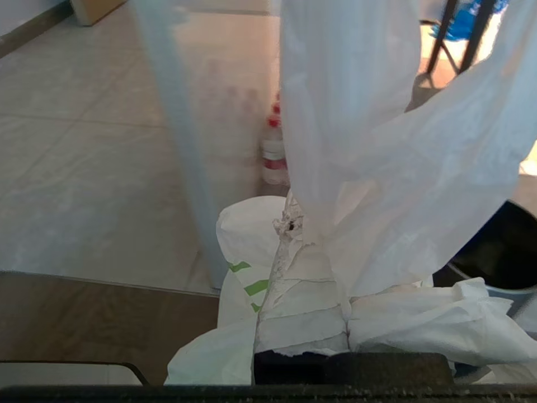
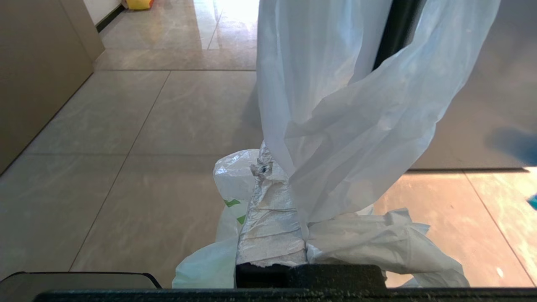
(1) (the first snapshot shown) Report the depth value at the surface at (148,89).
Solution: 1.50 metres
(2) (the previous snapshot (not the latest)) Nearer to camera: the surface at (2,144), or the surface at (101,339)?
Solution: The surface at (101,339)
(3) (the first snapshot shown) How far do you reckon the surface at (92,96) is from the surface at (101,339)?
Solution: 1.03 metres
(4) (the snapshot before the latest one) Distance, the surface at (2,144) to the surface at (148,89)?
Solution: 0.52 metres
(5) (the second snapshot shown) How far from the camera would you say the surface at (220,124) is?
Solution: 1.13 metres
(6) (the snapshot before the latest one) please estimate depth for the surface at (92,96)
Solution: 1.47 metres
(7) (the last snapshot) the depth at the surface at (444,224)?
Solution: 0.81 metres
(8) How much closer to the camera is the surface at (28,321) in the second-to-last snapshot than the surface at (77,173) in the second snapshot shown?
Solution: 0.14 metres
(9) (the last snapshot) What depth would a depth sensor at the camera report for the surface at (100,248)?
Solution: 0.76 metres
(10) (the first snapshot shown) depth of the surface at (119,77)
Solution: 1.57 metres
